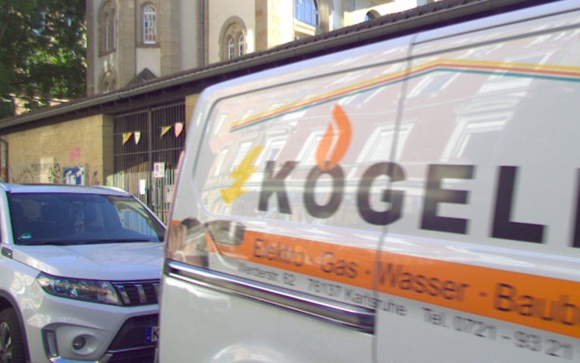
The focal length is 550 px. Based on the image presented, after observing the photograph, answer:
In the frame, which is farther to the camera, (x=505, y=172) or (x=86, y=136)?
(x=86, y=136)

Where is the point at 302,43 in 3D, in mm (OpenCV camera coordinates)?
(41, -406, 1677)

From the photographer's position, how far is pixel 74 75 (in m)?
30.3

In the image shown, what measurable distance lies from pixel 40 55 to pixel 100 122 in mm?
21689

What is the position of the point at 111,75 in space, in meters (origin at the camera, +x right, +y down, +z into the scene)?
(-7.09, -4.17, 23.29)

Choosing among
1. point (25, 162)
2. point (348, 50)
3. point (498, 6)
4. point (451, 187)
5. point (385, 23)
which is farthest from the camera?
point (25, 162)

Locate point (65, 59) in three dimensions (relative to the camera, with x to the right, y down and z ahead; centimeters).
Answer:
(-1187, -635, 3119)

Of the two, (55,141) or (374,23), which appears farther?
(55,141)

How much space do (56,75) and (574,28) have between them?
3078 centimetres

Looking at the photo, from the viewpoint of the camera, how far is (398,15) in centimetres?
140

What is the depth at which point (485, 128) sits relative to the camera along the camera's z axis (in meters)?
1.13

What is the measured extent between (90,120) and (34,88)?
21.1 m

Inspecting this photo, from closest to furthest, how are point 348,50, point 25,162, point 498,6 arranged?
point 498,6 < point 348,50 < point 25,162

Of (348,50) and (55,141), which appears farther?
(55,141)

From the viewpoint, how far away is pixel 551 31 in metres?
1.26

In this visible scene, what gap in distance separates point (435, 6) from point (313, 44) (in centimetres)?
41

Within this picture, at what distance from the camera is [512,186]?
4.13 ft

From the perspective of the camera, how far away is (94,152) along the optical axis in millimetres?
13721

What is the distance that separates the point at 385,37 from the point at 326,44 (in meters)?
0.42

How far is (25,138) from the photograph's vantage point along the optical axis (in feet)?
55.9

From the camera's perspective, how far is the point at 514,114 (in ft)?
3.58

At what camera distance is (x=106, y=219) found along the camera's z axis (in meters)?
6.30

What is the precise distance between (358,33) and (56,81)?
30.4m
